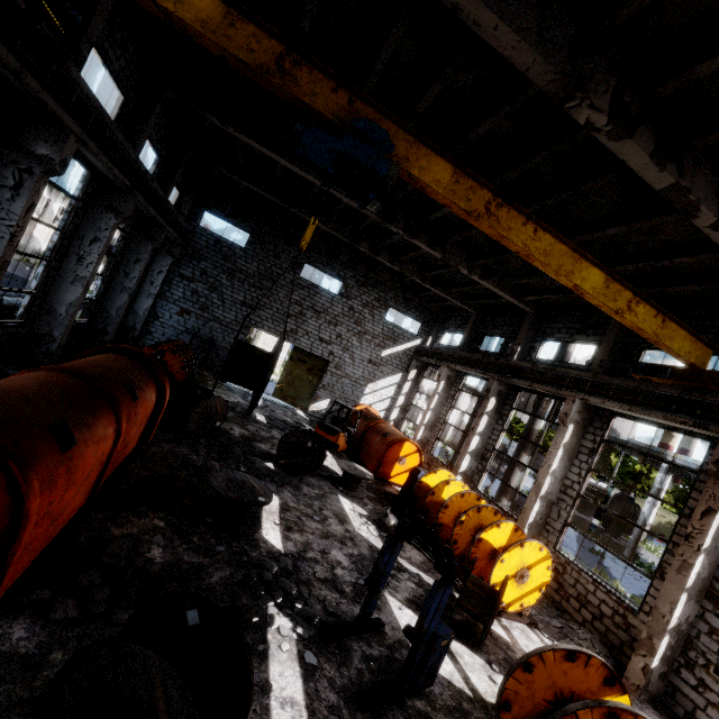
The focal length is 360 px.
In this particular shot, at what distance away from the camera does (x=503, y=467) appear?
49344 mm

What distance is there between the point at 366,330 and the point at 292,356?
542 cm

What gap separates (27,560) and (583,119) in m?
11.0

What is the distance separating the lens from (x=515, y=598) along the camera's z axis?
9.30 m

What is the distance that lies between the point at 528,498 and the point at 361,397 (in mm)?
13574

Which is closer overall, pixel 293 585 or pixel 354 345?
pixel 293 585

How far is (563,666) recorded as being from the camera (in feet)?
17.3

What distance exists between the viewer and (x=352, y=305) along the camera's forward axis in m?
24.0

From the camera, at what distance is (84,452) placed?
5391 mm

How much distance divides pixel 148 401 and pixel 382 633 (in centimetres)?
723

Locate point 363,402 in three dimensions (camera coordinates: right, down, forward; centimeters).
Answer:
(27, 301, 2505)

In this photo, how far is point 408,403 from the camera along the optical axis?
25.5 m

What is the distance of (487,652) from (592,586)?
542cm

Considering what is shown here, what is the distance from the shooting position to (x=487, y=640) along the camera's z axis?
798 centimetres

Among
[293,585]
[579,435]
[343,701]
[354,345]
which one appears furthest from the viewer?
[354,345]

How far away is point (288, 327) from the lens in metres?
23.0

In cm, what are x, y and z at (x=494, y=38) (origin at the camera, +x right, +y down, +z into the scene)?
(219, -518, 581)

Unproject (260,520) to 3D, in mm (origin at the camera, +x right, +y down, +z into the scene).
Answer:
(-2396, 3885, 8664)

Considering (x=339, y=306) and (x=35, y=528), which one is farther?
(x=339, y=306)

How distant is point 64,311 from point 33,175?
543cm

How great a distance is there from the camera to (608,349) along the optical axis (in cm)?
1291

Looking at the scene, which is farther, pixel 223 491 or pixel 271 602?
pixel 223 491

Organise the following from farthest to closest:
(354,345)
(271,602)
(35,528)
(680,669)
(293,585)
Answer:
(354,345)
(680,669)
(293,585)
(271,602)
(35,528)
